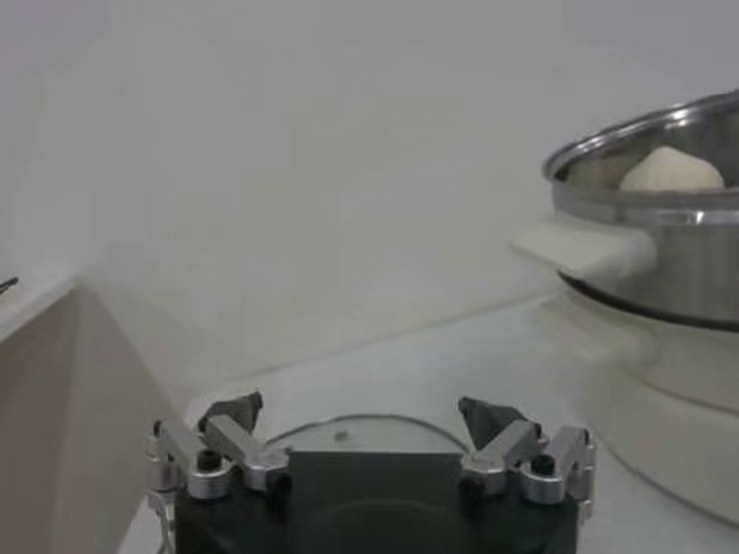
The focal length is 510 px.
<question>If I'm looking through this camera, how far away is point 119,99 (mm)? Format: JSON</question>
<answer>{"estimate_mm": 562}</answer>
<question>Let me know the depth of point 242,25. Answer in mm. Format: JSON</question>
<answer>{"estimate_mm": 545}</answer>
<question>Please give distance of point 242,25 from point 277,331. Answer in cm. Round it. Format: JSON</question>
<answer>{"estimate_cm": 37}</answer>
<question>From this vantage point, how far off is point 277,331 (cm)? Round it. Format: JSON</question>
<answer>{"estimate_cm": 67}</answer>
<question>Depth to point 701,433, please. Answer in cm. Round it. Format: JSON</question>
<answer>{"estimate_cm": 31}</answer>
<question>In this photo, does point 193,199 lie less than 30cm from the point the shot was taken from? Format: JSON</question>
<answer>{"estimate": false}</answer>
